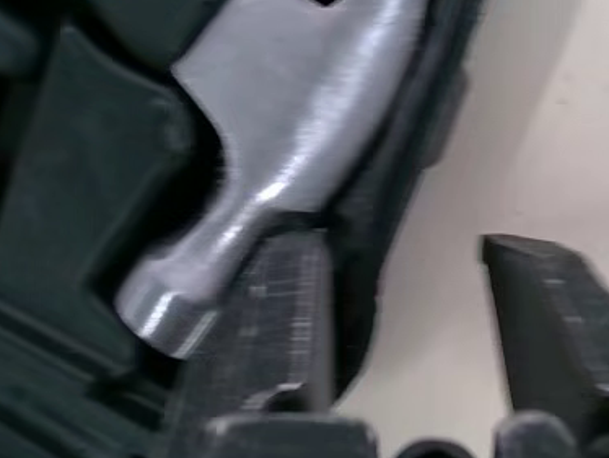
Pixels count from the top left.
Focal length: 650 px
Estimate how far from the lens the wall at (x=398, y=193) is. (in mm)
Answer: The depth of the wall at (x=398, y=193) is 103 mm.
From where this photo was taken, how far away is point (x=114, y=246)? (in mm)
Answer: Point (x=114, y=246) is at a depth of 117 mm.
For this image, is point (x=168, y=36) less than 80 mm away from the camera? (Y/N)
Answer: N
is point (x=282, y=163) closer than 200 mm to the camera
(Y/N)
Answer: Y
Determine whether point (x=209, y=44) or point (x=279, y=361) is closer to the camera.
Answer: Looking at point (x=209, y=44) and point (x=279, y=361), the camera sits closer to point (x=279, y=361).
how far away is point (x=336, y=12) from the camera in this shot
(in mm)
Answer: Seen from the camera, point (x=336, y=12) lies at a depth of 101 mm.
